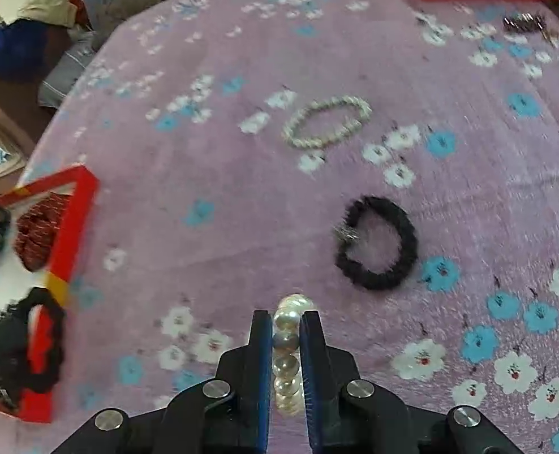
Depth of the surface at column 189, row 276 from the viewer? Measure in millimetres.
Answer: 243 millimetres.
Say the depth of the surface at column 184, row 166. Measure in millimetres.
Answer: 302 millimetres.
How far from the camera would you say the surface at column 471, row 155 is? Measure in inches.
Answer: 8.3 inches.
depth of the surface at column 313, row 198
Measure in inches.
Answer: 9.4 inches.
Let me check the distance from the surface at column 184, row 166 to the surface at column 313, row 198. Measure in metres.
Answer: 0.131 metres.
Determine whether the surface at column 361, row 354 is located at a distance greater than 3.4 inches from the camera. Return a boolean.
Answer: True
